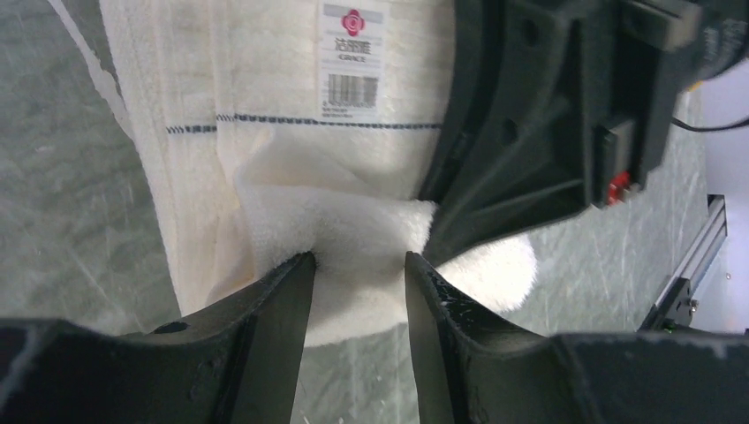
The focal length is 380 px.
What distance is the barcode label at (x=351, y=90) from the robot's fingertips? Answer: 72 mm
How much further along its pointing direction must the tool tip go to reach the level of the towel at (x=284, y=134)? Answer: 40 mm
What lateral correction lines the TCP up with the towel? Answer: 30 mm to the left
